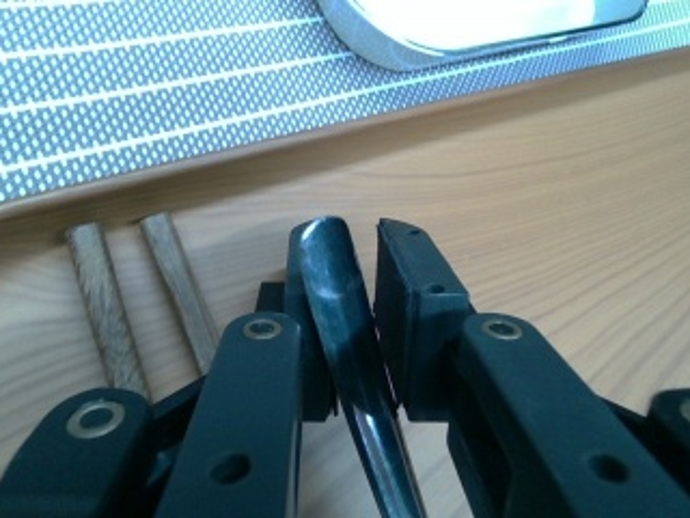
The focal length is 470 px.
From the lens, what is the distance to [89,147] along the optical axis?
0.332ft

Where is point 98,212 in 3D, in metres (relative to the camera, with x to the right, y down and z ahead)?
(-0.048, -0.009, 0.089)

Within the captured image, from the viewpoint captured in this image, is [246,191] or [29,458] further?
[246,191]

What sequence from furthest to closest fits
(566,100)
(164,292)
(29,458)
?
(566,100), (164,292), (29,458)

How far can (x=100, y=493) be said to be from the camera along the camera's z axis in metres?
0.045

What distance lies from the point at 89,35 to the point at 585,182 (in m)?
0.156

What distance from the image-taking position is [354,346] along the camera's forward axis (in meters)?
0.078

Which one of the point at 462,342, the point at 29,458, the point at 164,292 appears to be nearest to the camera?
the point at 29,458

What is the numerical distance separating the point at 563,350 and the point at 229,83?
0.394ft

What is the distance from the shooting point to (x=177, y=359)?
9.4 centimetres

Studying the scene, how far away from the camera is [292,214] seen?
114 mm

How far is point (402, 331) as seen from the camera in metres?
0.079

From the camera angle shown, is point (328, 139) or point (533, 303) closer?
point (328, 139)

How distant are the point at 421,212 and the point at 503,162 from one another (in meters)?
0.038

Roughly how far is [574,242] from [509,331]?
9.5 cm

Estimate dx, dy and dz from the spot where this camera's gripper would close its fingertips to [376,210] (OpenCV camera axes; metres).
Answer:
(0.003, -0.015, 0.012)

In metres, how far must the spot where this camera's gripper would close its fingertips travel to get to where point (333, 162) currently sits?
0.029

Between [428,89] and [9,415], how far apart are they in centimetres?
13.6

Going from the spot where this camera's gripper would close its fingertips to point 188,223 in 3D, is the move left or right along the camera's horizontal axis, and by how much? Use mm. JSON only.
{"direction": "left", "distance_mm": 39}

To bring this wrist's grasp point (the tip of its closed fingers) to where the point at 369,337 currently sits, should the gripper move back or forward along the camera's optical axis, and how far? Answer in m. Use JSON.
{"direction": "back", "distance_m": 0.031}

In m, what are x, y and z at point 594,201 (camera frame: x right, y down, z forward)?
(0.085, -0.019, 0.163)

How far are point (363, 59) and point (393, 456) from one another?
111 millimetres

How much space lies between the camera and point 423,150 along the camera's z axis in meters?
0.136

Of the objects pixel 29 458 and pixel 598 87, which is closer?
pixel 29 458

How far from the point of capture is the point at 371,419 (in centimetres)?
7.8

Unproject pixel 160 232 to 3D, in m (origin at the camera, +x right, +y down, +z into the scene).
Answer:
(-0.039, -0.006, 0.096)

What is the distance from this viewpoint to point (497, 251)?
0.138 meters
